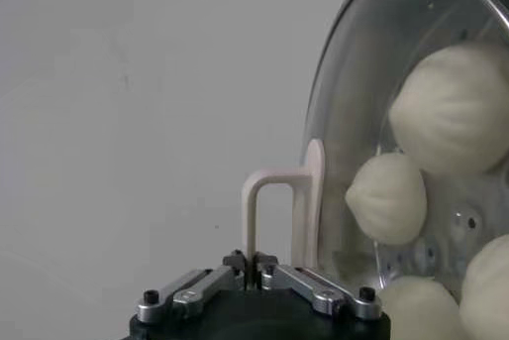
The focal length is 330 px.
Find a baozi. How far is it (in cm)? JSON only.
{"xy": [385, 196], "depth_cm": 25.2}
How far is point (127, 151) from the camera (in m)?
0.494
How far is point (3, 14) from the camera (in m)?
0.466
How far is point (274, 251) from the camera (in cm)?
52.3
